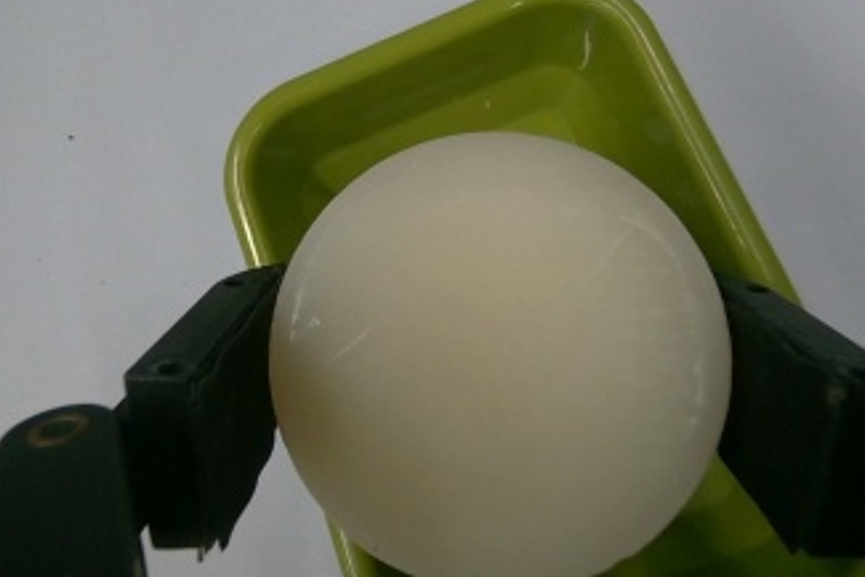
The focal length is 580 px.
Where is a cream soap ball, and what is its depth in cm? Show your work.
Location: (501, 339)
Edge pixels: (272, 354), (727, 354)
Size in pixels = 727 - 272 = 455 px
Physical size ~ 5.9 cm
Distance from the camera = focal length * physical size / size in pixels = 580 * 5.9 / 455 = 7.5 cm
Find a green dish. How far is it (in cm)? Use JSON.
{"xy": [544, 62], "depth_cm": 13.0}
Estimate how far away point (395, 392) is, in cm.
7.3
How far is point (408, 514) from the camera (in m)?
0.07
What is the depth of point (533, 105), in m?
0.14
